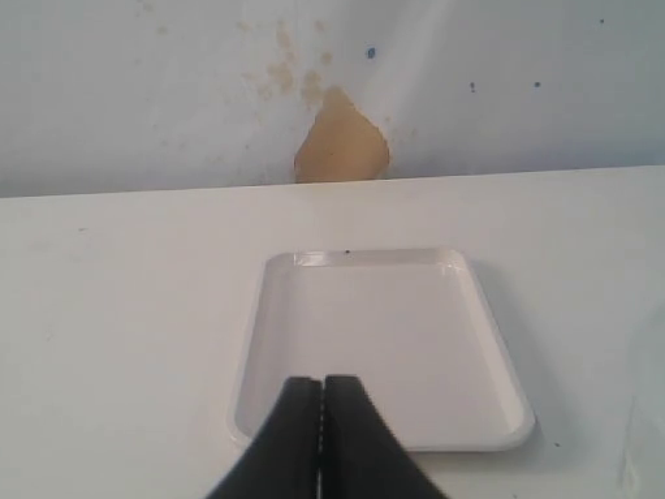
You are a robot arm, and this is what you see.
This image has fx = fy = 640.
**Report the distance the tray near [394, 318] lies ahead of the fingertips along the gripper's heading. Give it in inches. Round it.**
13 inches

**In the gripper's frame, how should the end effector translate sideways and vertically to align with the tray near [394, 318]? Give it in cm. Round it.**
6 centimeters right / 15 centimeters down

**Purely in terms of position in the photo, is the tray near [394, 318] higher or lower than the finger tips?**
higher

